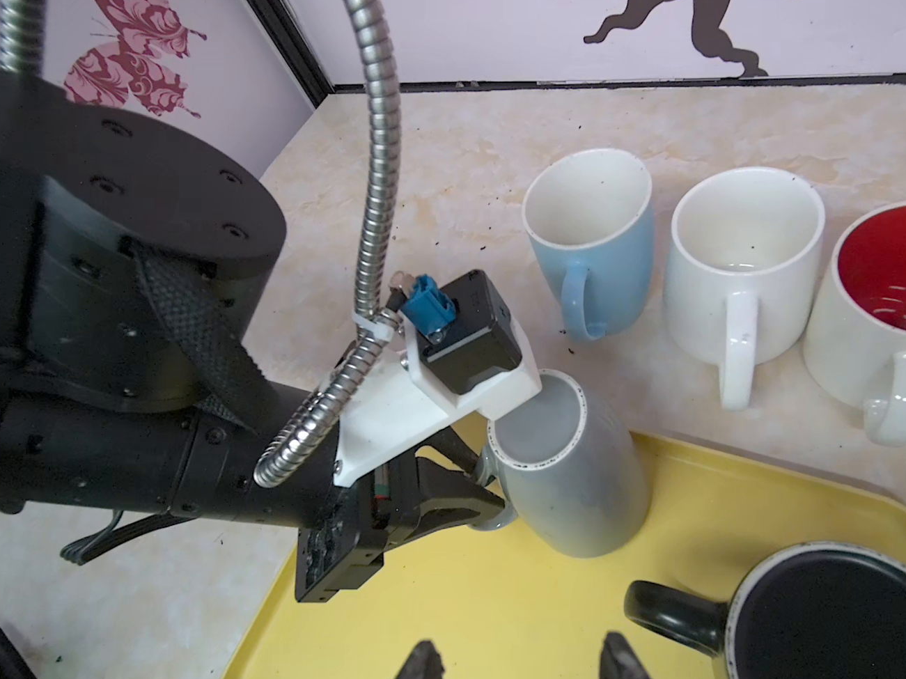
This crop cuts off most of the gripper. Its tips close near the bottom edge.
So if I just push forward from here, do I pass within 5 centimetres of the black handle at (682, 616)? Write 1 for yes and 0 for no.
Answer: 0
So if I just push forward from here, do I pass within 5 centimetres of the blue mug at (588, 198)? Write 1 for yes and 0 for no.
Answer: 0
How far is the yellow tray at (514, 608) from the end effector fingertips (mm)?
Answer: 212 millimetres.
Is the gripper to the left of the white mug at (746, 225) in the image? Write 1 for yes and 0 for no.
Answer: 1
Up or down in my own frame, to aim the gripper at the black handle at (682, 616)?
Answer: Down.
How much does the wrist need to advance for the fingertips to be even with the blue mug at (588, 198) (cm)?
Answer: 29.4 centimetres.
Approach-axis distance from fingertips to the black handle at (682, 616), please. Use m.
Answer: 0.075 metres.
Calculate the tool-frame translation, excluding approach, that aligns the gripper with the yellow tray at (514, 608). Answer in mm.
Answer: 4 millimetres to the left and 153 millimetres down.
